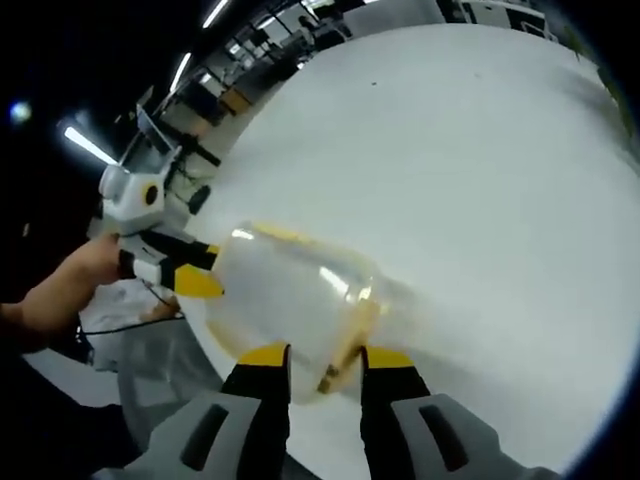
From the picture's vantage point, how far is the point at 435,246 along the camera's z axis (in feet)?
0.559

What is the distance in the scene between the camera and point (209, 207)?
1.641 feet

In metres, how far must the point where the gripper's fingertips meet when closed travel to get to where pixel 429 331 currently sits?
0.079

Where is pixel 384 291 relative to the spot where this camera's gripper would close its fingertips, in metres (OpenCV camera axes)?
(0.044, -0.015, 0.054)

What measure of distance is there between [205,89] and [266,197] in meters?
5.740

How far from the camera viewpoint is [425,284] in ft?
0.539

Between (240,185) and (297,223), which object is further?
(240,185)

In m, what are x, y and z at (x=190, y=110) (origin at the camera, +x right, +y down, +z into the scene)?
(-3.356, -3.438, 3.748)

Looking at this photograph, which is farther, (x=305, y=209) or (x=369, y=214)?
(x=305, y=209)

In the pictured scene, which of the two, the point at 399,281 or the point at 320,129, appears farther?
the point at 320,129

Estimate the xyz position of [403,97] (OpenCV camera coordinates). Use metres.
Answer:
(0.133, -0.246, 0.268)

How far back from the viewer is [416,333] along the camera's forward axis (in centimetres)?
15.2

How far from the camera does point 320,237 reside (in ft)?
0.805

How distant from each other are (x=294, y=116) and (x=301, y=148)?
0.168 metres

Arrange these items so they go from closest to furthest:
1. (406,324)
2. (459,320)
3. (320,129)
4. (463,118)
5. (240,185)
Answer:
1. (459,320)
2. (406,324)
3. (463,118)
4. (320,129)
5. (240,185)

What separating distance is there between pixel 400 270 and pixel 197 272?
190mm

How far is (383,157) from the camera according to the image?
0.793 ft

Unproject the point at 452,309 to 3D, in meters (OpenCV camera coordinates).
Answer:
(0.105, 0.051, 0.143)

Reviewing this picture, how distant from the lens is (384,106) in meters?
0.282

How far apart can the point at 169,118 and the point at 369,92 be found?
5.938m

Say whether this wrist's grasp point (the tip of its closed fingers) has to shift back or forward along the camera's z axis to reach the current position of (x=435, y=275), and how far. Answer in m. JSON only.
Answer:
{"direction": "forward", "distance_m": 0.034}

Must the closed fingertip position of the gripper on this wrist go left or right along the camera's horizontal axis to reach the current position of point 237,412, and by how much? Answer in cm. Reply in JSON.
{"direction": "left", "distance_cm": 3.7}

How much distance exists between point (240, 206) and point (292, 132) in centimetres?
19.3

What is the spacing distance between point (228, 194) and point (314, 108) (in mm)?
282

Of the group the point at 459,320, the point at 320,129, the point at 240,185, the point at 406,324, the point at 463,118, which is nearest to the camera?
the point at 459,320

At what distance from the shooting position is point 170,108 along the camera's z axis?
11.268ft

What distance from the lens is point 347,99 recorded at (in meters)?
0.352
